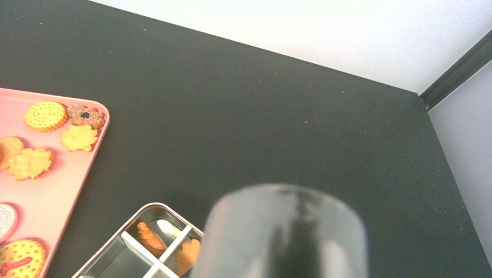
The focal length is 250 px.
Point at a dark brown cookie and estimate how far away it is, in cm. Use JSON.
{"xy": [84, 115], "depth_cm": 34.2}
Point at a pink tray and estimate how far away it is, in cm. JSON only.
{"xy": [42, 197], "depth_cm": 27.9}
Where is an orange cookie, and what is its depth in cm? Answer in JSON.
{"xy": [31, 162], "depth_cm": 28.6}
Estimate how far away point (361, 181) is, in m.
0.390
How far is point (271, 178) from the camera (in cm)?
35.8
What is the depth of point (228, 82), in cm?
45.6
